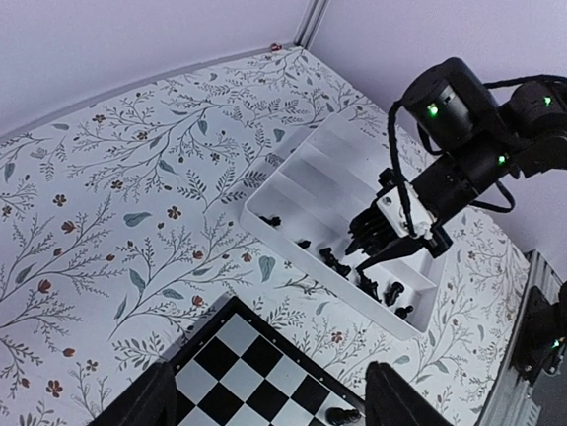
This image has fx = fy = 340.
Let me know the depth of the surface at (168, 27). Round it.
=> approx. 46 cm
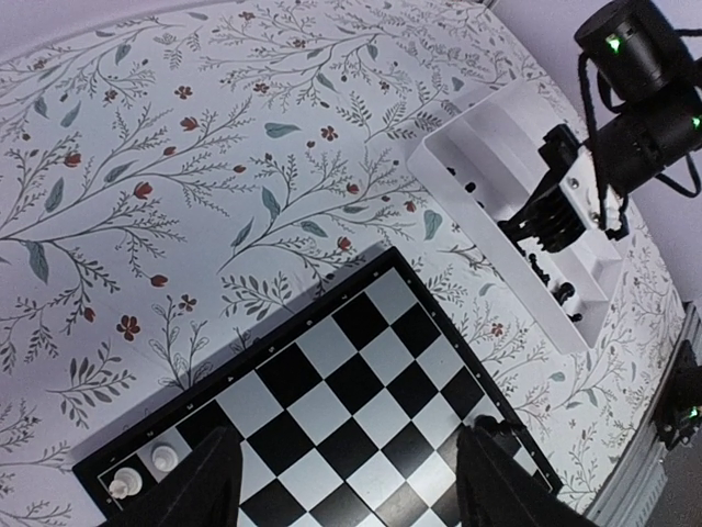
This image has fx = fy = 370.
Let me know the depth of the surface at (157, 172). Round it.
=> approx. 26 cm
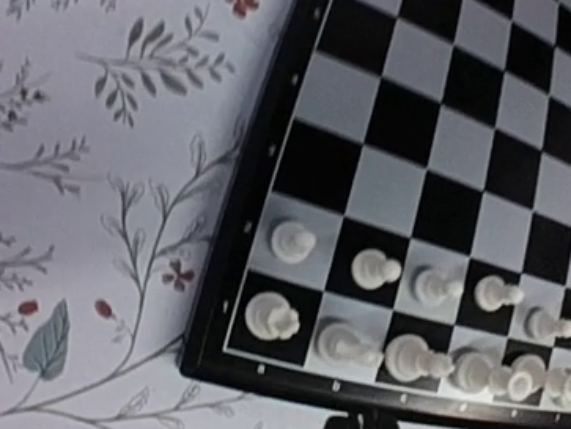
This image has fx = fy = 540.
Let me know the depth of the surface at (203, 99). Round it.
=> approx. 22 cm
